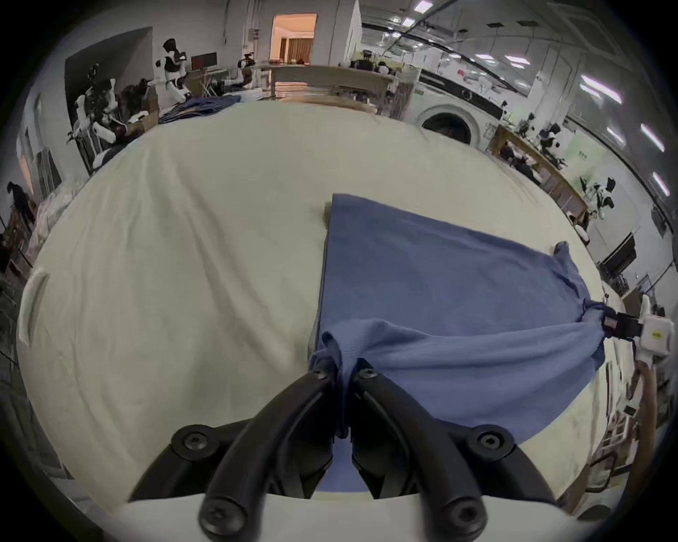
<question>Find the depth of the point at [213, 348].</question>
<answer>The point at [213, 348] sits about 12.5 cm away.</answer>
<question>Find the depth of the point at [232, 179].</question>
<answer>The point at [232, 179] sits about 23.2 cm away.</answer>
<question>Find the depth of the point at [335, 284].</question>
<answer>The point at [335, 284] sits about 16.8 cm away.</answer>
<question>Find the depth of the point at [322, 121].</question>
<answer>The point at [322, 121] sits about 42.7 cm away.</answer>
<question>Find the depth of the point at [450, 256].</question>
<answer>The point at [450, 256] sits about 20.5 cm away.</answer>
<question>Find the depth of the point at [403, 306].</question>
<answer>The point at [403, 306] sits about 16.5 cm away.</answer>
